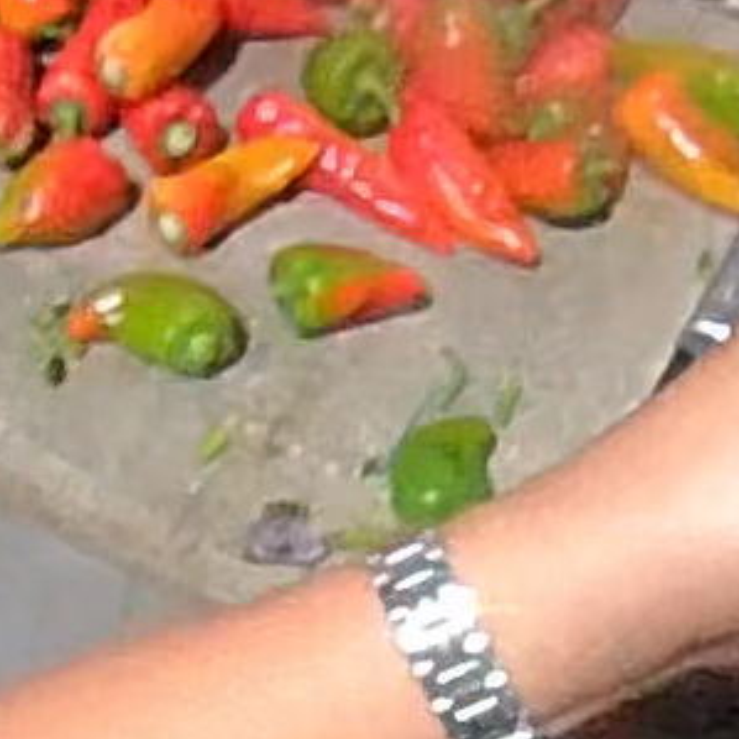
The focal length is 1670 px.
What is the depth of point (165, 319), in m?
0.654
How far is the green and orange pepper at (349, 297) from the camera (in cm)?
67.8
